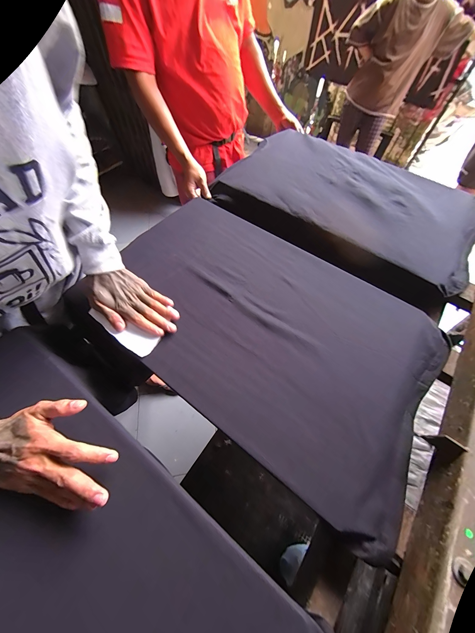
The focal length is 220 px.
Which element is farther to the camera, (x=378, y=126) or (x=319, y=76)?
(x=319, y=76)

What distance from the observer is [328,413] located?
0.351 meters

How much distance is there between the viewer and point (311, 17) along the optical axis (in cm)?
168.2

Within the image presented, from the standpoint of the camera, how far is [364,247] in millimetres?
522

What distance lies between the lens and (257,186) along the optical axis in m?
0.620

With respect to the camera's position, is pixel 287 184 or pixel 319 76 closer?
pixel 287 184

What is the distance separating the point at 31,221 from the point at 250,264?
357mm

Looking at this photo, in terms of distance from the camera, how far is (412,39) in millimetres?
1228

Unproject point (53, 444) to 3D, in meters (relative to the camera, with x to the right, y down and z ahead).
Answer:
(-0.232, 0.162, 0.283)

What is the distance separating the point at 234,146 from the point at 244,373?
2.841ft

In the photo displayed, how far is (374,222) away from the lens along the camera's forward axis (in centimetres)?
53.6

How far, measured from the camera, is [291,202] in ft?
1.904

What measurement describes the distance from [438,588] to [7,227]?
56.2 cm

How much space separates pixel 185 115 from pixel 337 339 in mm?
765

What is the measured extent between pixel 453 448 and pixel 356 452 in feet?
0.405

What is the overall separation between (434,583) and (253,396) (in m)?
0.272

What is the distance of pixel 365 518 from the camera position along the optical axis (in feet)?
0.967

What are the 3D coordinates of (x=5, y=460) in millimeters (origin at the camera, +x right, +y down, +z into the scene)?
(-287, 178, 276)

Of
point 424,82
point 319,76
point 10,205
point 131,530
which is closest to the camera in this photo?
point 10,205

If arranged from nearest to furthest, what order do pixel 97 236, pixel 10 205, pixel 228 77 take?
1. pixel 10 205
2. pixel 97 236
3. pixel 228 77

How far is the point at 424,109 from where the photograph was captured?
1.613 m

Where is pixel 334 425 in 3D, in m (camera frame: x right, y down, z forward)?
(0.149, 0.167, 0.343)

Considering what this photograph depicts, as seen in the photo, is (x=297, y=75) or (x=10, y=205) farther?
(x=297, y=75)
